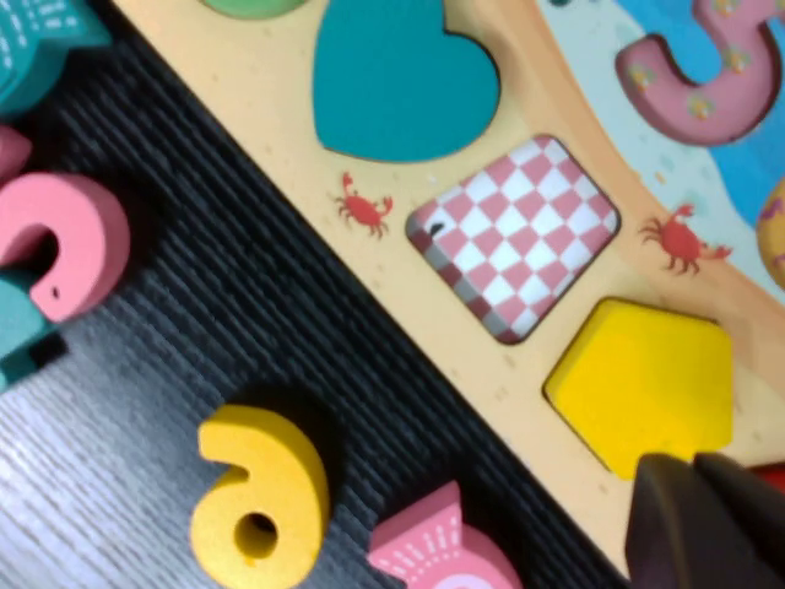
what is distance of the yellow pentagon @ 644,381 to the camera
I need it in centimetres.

14.4 cm

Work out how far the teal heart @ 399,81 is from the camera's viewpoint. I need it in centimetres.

13.6 cm

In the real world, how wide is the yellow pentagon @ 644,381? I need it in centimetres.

3.5 cm

